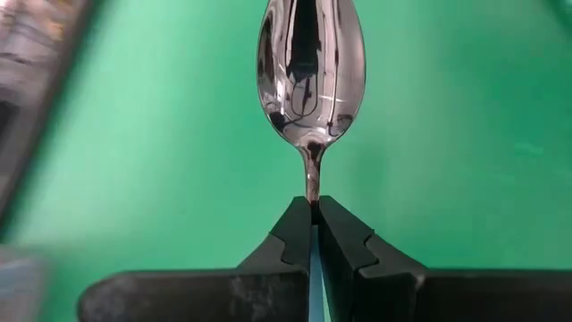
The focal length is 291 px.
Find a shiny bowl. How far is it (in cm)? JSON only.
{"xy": [310, 66], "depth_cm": 9.5}
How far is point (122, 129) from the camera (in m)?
0.28
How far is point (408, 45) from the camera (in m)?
0.20
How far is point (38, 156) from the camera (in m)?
0.32
